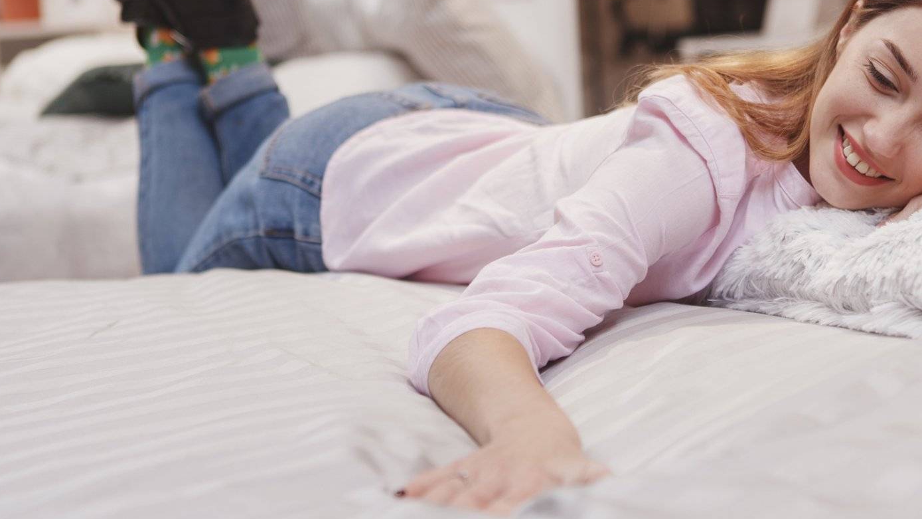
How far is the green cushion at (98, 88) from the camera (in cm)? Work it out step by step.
Edges: (42, 110), (135, 115)
Physical size: about 21.3 cm
Apparent size = sqrt((135 - 42)^2 + (115 - 110)^2) = 93 px
Focal length: about 1210 px
Distance = focal length * physical size / apparent size = 1210 * 21.3 / 93 = 277.1 cm
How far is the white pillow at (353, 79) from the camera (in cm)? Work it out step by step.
Edges: (282, 93), (400, 59)
Physical size: about 27.1 cm
Apparent size = sqrt((400 - 282)^2 + (93 - 59)^2) = 123 px
Distance = focal length * physical size / apparent size = 1210 * 27.1 / 123 = 266.6 cm
